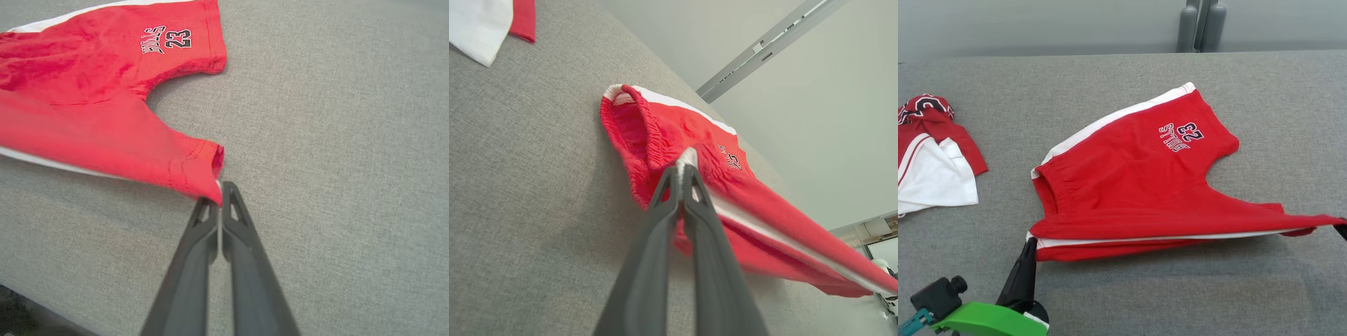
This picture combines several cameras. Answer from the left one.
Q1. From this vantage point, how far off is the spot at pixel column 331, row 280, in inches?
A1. About 8.6 inches from the camera.

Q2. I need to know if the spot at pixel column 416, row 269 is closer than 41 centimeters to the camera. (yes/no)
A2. yes

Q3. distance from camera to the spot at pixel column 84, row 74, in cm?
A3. That's 27.6 centimeters.

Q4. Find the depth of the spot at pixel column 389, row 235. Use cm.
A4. 22.7 centimeters or so.

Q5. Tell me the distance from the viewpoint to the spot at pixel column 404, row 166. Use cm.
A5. Close to 24.7 centimeters.

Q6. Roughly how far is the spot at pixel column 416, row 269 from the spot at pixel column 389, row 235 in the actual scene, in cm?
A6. Around 3.4 centimeters.

